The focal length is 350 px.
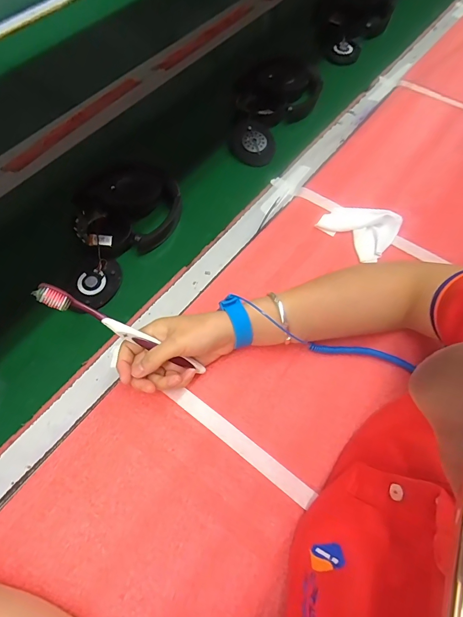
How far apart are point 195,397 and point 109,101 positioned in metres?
0.558

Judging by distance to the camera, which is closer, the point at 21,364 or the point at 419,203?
the point at 21,364

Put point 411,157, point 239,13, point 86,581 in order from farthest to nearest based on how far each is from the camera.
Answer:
point 239,13 > point 411,157 > point 86,581

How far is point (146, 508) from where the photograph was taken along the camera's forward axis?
32.3 centimetres

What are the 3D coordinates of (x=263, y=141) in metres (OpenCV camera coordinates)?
(0.046, -0.267, 0.576)

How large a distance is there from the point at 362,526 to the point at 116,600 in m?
0.221

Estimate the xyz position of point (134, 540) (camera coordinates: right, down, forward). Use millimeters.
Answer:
(-93, 220, 310)

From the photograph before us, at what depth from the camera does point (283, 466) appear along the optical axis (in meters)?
0.357

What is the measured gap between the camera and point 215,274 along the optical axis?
0.471 meters

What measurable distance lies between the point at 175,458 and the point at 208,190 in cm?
39.0

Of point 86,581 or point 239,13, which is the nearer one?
point 86,581

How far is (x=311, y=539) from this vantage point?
285 millimetres

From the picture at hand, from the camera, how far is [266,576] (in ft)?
1.019

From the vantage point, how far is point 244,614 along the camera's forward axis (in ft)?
0.970

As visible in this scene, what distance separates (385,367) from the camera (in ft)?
1.379

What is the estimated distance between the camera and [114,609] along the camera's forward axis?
0.935 feet

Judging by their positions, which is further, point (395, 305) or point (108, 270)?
point (108, 270)

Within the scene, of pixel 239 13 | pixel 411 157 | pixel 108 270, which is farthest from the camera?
pixel 239 13

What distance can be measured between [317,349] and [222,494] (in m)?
0.190

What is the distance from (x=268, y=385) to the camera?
39.3 cm

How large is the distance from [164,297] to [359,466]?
0.283 m

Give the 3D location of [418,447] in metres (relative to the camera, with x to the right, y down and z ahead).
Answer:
(0.138, 0.105, 0.276)

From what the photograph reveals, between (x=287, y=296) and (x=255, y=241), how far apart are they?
0.424 feet
